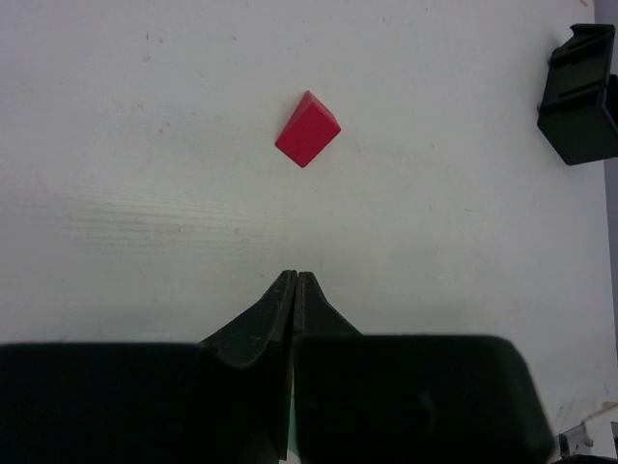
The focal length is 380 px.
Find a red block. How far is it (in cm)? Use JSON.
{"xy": [312, 126], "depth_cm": 27.0}
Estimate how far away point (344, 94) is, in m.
0.319
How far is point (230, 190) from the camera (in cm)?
25.3
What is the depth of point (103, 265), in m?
0.206
